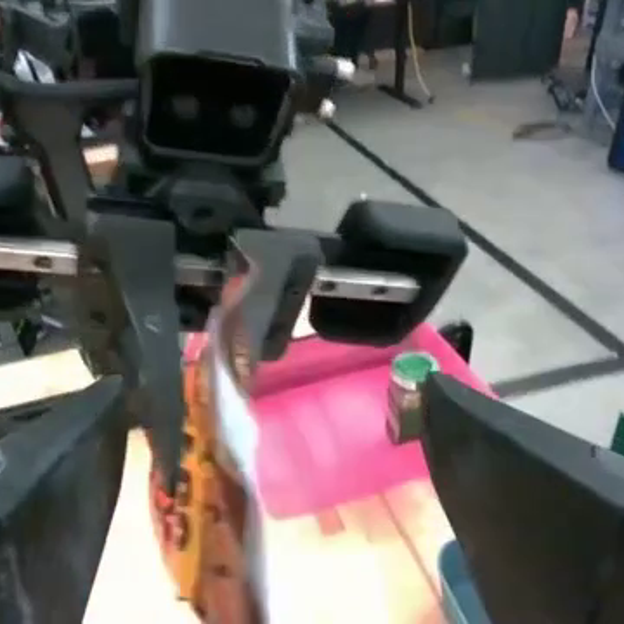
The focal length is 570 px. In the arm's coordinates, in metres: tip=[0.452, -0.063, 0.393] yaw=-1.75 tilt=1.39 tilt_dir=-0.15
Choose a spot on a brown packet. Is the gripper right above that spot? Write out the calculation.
Brown packet: at (226, 560)
Where the gripper would land: below the picture
Error right in the picture: about -0.015 m
Error up in the picture: about -0.012 m (measured parallel to the ground, though from here the point appears above the landing spot)
Picture right, in the arm's axes = (cos(yaw), sin(yaw)) = (cos(-1.75), sin(-1.75)) = (-0.178, -0.984)
Picture up, in the arm's axes = (-sin(yaw), cos(yaw)) = (0.984, -0.178)
Move = error right * picture right + error up * picture up = -0.015 * (-0.178, -0.984) + (-0.012) * (0.984, -0.178) = (-0.009, 0.017) m
Goal = tip + move = (0.452, -0.063) + (-0.009, 0.017) = (0.443, -0.046) m
Distance to move = sqrt((-0.009)^2 + 0.017^2) = 0.019 m
Lined up (within 0.02 m)? 0.019 < 0.02, so yes
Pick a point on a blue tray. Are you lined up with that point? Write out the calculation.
Blue tray: at (453, 574)
Where the gripper would land: below the picture
Error right in the picture: about 0.120 m
Error up in the picture: about 0.186 m
Picture right, in the arm's axes = (cos(yaw), sin(yaw)) = (cos(-1.75), sin(-1.75)) = (-0.178, -0.984)
Picture up, in the arm's axes = (-sin(yaw), cos(yaw)) = (0.984, -0.178)
Move = error right * picture right + error up * picture up = 0.120 * (-0.178, -0.984) + 0.186 * (0.984, -0.178) = (0.162, -0.151) m
Goal = tip + move = (0.452, -0.063) + (0.162, -0.151) = (0.614, -0.214) m
Distance to move = sqrt(0.162^2 + (-0.151)^2) = 0.221 m
Lined up (within 0.02 m)? 0.221 >= 0.02, so no
